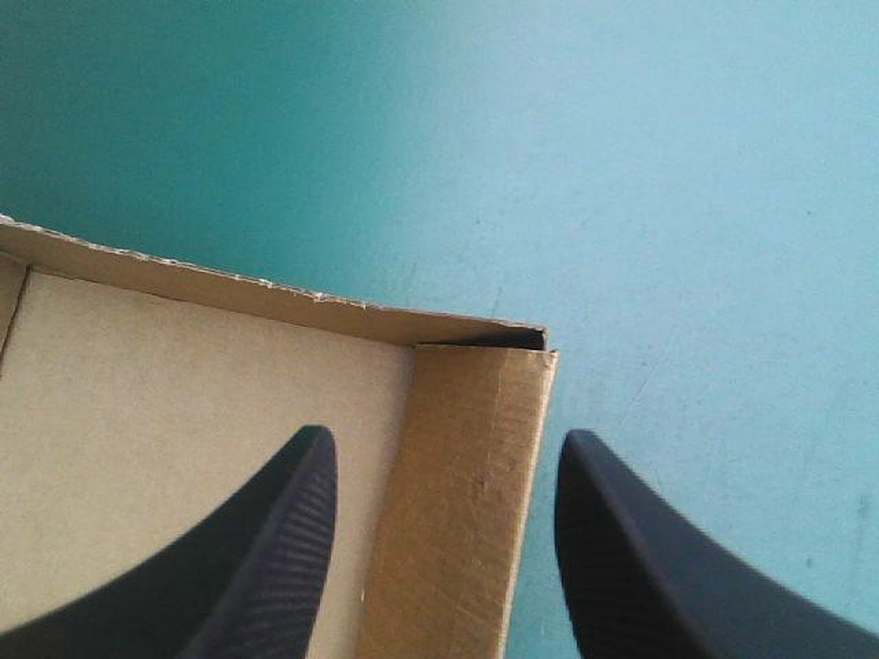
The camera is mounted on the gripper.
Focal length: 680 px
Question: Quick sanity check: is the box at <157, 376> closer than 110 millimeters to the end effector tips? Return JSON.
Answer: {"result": false}

